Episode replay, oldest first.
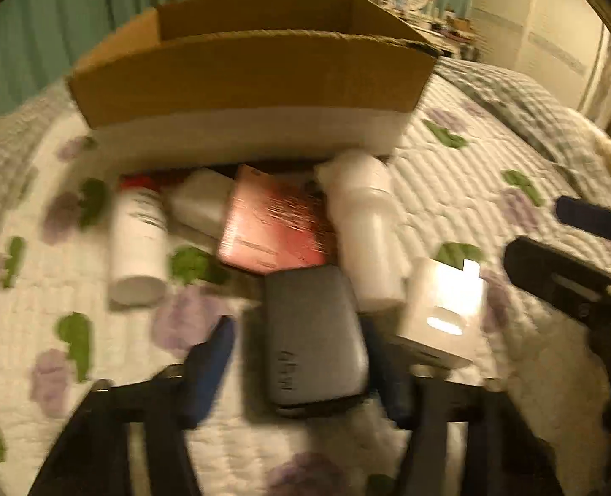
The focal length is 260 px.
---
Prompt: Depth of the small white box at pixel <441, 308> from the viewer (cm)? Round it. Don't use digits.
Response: Twelve centimetres.

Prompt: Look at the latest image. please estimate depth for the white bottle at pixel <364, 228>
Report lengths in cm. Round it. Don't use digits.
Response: Fourteen centimetres.

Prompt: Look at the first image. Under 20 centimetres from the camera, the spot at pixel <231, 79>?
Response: Yes.

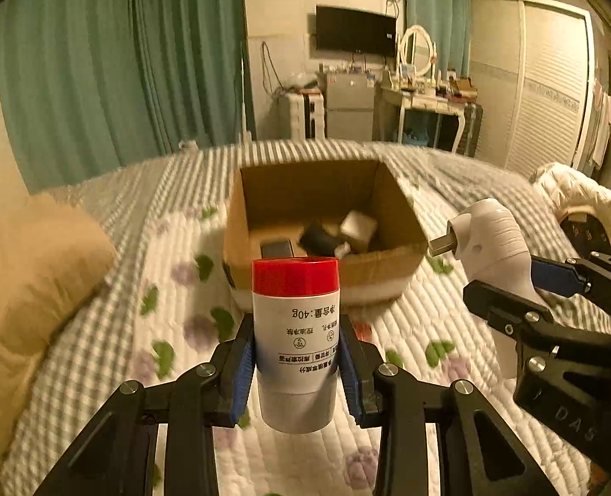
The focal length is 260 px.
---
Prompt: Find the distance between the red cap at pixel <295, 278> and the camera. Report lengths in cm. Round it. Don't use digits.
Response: Nine centimetres.

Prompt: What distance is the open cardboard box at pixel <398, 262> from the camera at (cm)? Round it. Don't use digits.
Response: Twenty-six centimetres.

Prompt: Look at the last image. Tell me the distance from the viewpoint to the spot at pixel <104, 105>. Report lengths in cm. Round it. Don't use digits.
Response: One hundred two centimetres.

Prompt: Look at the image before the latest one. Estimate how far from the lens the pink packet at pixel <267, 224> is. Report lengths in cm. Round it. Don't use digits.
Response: Fourteen centimetres.

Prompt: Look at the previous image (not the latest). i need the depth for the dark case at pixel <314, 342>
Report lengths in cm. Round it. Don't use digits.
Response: Ten centimetres.

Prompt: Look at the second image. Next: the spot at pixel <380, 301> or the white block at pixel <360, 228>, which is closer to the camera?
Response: The spot at pixel <380, 301>.

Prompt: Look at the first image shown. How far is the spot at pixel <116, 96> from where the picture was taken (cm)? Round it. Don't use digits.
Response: Nine centimetres.

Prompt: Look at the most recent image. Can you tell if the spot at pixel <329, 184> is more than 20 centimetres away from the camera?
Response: Yes.

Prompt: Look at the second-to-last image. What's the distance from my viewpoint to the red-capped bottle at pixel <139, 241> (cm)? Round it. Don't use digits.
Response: Twelve centimetres.

